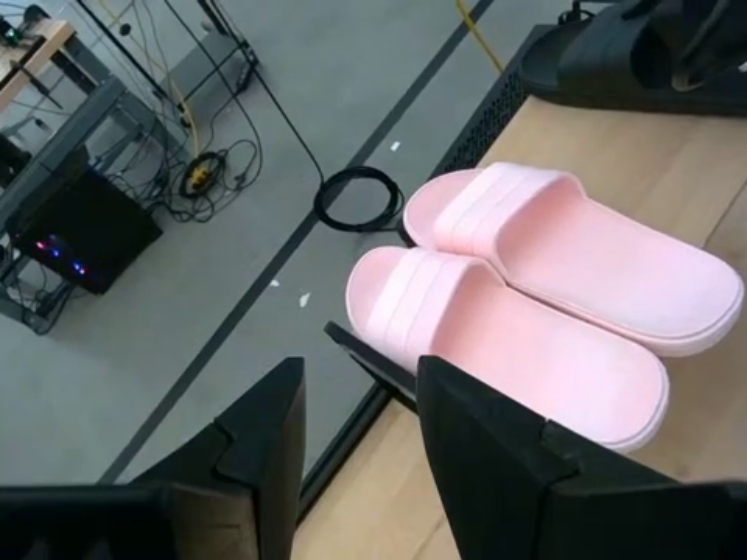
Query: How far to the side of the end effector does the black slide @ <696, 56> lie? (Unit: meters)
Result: right 0.241 m
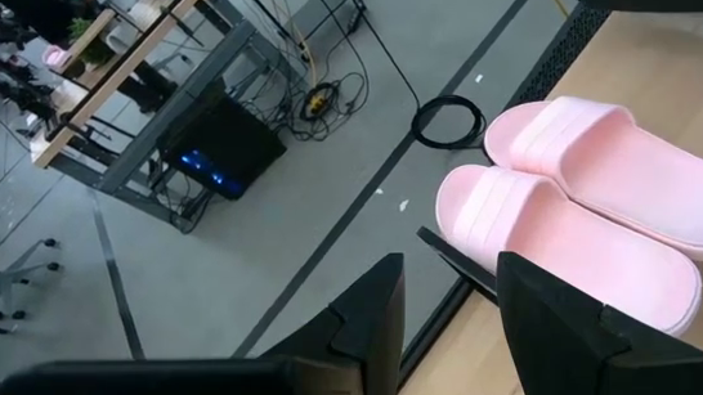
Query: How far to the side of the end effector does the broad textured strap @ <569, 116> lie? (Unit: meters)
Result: right 0.138 m
